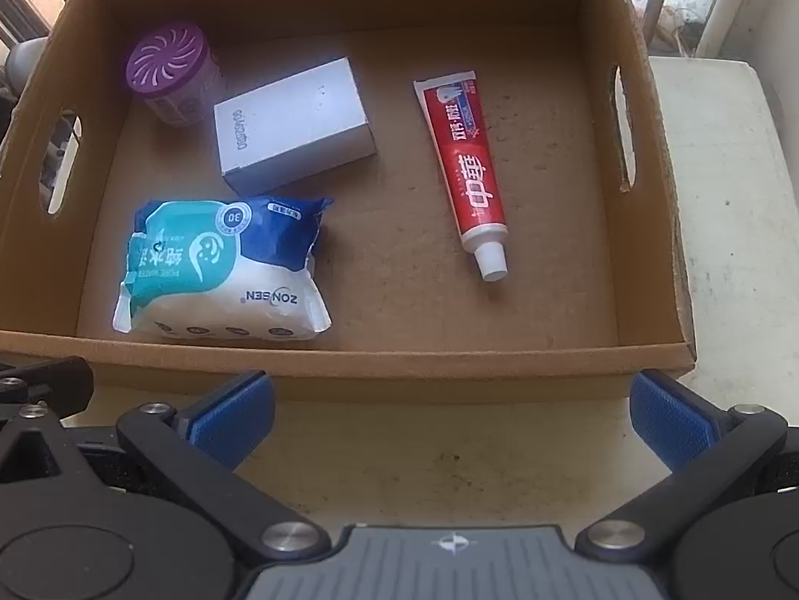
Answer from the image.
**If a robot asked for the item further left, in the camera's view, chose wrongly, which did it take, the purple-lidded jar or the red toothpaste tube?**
the red toothpaste tube

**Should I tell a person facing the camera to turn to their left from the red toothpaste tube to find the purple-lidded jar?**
no

